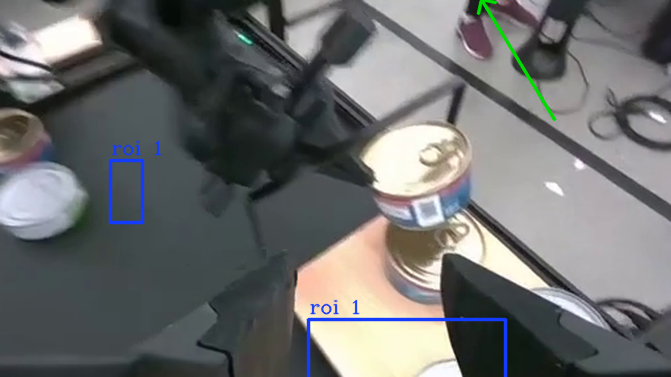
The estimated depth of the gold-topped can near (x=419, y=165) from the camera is 33.5 cm.
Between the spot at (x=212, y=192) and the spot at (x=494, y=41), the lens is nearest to the spot at (x=212, y=192).
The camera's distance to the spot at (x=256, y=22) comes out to 67.3 cm.
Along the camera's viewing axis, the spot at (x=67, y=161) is 52.1 cm out.
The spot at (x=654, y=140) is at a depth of 164.9 cm.
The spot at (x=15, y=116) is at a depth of 50.6 cm.
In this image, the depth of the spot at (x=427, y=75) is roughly 190.5 cm.
